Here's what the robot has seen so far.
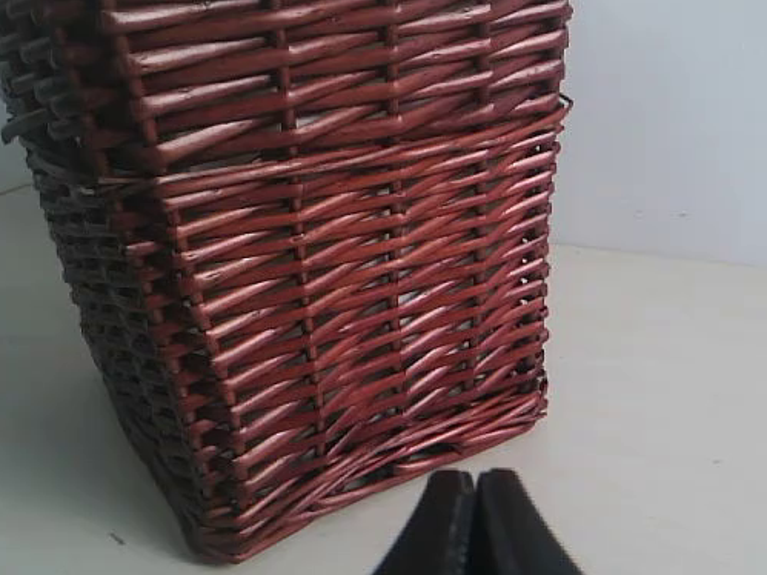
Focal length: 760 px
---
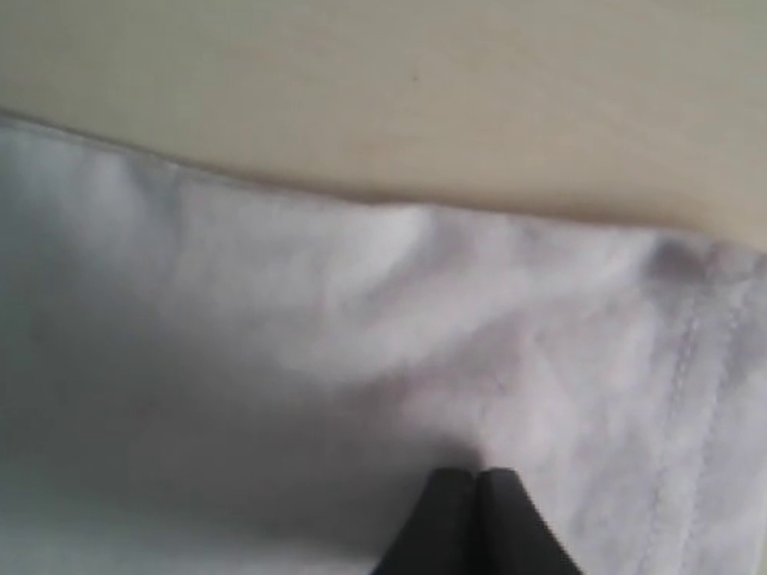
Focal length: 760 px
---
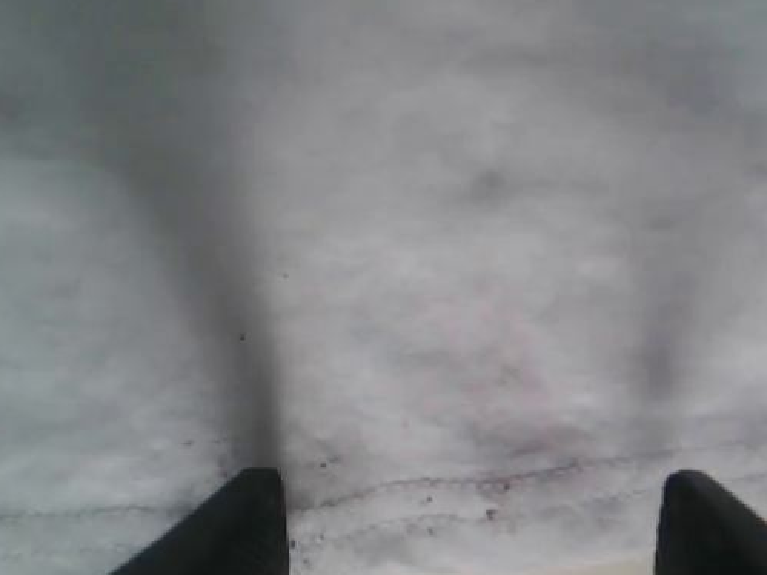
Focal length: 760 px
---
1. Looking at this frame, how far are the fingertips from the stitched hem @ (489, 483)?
approx. 2.2 centimeters
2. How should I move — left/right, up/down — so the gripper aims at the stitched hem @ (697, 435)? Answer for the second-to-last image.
3.9 centimeters right; 0.8 centimeters up
